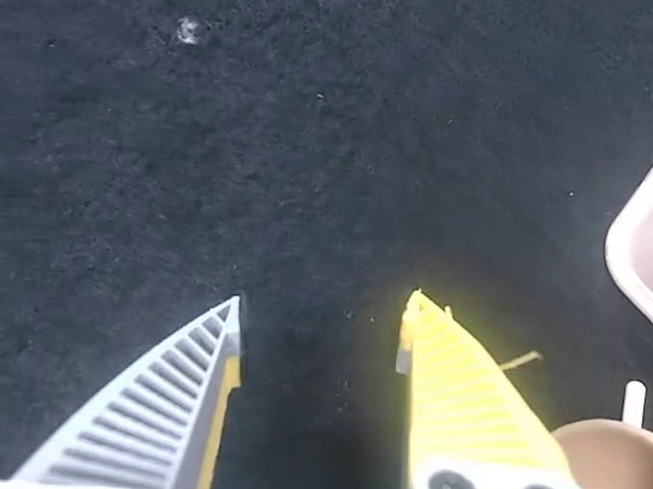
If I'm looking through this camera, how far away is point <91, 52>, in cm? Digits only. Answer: 16.5
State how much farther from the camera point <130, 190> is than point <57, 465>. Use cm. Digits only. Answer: 8.1
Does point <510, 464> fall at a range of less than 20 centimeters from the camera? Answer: Yes
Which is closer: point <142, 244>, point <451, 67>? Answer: point <142, 244>
